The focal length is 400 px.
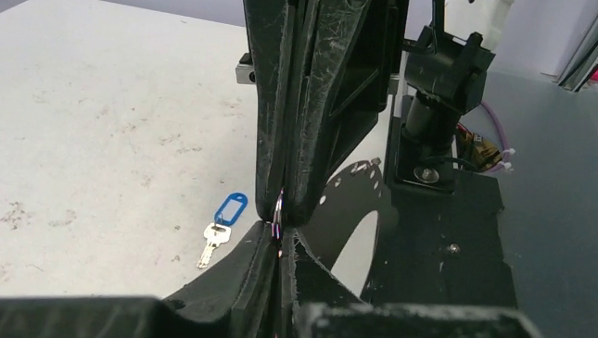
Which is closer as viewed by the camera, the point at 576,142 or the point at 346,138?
the point at 346,138

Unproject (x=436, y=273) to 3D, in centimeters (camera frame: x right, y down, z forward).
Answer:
(13.2, 10.1, 38.4)

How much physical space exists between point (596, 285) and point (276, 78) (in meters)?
0.42

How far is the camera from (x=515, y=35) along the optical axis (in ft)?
2.34

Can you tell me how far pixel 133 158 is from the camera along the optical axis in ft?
1.51

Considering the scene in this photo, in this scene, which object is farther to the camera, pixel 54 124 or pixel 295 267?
pixel 54 124

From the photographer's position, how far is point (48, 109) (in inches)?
20.16

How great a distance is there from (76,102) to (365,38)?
1.623 feet

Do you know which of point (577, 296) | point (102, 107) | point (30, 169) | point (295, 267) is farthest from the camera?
point (102, 107)

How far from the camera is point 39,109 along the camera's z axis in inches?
20.08

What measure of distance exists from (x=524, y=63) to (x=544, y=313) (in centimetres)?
52.7

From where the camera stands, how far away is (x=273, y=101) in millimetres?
139

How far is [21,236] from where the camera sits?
36.6 centimetres

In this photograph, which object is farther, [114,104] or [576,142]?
[576,142]

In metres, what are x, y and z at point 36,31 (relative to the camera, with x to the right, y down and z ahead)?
(-0.436, -0.228, 0.662)

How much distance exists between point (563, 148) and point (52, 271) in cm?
64.0

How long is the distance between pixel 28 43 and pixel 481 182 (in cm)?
69.9

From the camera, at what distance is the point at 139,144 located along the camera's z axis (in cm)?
47.9

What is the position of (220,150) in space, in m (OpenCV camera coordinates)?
(-0.096, -0.022, 0.487)

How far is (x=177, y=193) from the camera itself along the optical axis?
0.43 metres

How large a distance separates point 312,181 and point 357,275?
26.2cm

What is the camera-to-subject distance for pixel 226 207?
0.42m

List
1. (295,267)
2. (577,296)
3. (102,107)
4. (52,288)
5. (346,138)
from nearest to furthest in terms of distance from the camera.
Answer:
(295,267)
(346,138)
(52,288)
(577,296)
(102,107)
